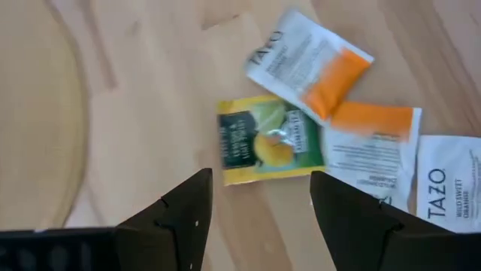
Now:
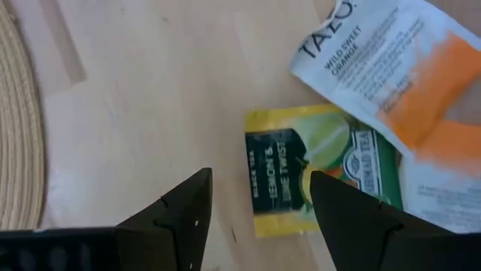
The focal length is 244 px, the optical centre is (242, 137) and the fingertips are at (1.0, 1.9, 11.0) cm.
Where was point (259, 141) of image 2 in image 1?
[226, 120]
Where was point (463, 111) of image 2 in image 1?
[356, 95]
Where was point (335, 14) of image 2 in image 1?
[270, 38]
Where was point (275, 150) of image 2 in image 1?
[237, 125]
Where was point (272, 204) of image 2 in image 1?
[235, 161]
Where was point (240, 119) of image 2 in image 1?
[214, 106]
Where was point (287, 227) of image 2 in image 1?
[246, 177]
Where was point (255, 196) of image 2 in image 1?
[224, 156]
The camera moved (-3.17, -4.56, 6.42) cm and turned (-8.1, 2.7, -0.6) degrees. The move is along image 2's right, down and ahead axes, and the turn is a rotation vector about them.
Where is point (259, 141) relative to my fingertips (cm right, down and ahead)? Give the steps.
Match in image 1: (226, 120)
Lens distortion: small
Corrected for the turn = (226, 120) rotated by (8.1, -2.7, 0.6) degrees = (214, 84)
Shift in y = 84 - 141 = -57 px
Pixels from centre = 84 - 137 = -53 px
Depth = (focal length * move down - pixels from centre * move ahead) / shift = (244 * (-4.56) - (-53) * 6.42) / (-57) = (-1112.64 - (-340.26)) / (-57) = -772.38 / (-57) = 13.6 cm
Right of the camera = (x - centre x) * depth / focal length = (259 - 242) * 13.6 / 244 = 0.9 cm
Down from the camera = (y - centre y) * depth / focal length = (141 - 137) * 13.6 / 244 = 0.2 cm
From the fingertips = (right, down, depth) - fingertips = (0.9, 0.2, 13.6) - (1.0, 1.9, 11.0) = (-0.1, -1.7, 2.6) cm
Would the fingertips close on that exact spot? no
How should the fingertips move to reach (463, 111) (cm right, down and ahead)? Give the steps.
Match in image 1: (356, 95)
Lens distortion: small
Corrected for the turn = (356, 95) rotated by (8.1, -2.7, 0.6) degrees = (347, 61)
Shift in x = 347 - 463 = -116 px
Pixels from centre = 347 - 242 = 105 px
Depth = (focal length * move right - pixels from centre * move ahead) / shift = (244 * (-3.17) - 105 * 6.42) / (-116) = (-773.48 - 674.1) / (-116) = -1447.58 / (-116) = 12.5 cm
Right of the camera ~ 11.5 cm
Down from the camera ~ -1.4 cm
From the fingertips = (right, down, depth) - fingertips = (11.5, -1.4, 12.5) - (1.0, 1.9, 11.0) = (10.5, -3.3, 1.5) cm
Would the fingertips close on that exact spot? no
